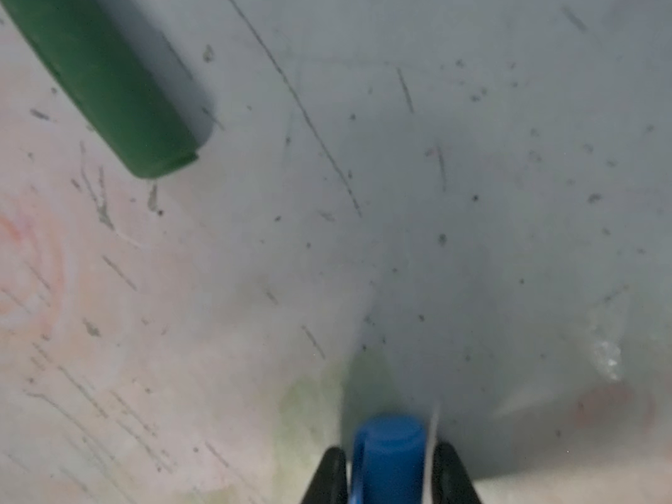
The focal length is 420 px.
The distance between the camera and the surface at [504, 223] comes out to 0.077 meters.
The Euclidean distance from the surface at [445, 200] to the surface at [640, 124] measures 0.035 meters.
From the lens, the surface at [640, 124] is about 0.065 meters away.
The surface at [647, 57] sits 0.062 meters from the camera.
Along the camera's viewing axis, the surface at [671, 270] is 0.070 meters out.
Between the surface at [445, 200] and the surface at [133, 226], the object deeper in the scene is the surface at [133, 226].
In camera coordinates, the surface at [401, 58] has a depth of 0.074 meters.
